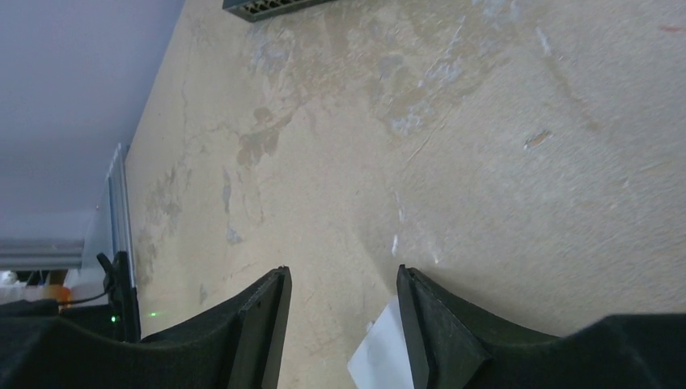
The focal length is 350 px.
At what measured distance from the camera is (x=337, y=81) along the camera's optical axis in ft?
0.667

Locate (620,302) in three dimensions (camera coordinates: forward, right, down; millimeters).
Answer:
(103, 81, 31)

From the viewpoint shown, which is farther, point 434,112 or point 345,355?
point 345,355

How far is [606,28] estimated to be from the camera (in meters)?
0.112

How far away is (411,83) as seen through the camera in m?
0.165

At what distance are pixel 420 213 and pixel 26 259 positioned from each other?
0.795 metres

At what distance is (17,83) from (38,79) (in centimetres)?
2.3

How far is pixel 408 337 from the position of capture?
11.7 cm

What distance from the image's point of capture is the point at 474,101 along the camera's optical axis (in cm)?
14.2

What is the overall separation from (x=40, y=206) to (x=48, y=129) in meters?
0.183

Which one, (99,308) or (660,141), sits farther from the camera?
(99,308)

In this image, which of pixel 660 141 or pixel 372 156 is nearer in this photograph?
pixel 660 141

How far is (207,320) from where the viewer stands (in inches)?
3.10

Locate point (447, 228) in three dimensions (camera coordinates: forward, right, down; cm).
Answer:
(14.6, 4.1, 1.2)

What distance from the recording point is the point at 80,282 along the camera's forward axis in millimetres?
684

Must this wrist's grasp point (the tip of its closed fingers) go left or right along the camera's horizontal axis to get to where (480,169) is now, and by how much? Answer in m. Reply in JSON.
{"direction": "right", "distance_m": 0.053}

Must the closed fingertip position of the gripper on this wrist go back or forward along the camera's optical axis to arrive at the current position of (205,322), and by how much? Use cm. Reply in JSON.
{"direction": "back", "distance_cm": 7.1}

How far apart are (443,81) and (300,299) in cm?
14.3

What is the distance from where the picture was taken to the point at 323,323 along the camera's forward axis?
19.3 cm

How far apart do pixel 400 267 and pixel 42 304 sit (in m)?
0.450

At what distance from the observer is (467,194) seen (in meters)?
0.141

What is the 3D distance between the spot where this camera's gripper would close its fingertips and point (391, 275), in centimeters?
2.8

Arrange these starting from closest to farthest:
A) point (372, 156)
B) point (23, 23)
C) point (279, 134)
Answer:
1. point (372, 156)
2. point (279, 134)
3. point (23, 23)

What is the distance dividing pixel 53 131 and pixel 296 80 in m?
0.497

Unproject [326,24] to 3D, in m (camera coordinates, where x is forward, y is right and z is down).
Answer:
(0.216, -0.014, -0.108)

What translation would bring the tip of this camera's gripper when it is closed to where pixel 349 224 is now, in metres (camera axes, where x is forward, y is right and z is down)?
(0.038, 0.002, -0.013)

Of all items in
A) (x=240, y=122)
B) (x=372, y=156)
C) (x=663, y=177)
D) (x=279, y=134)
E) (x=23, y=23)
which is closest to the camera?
(x=663, y=177)
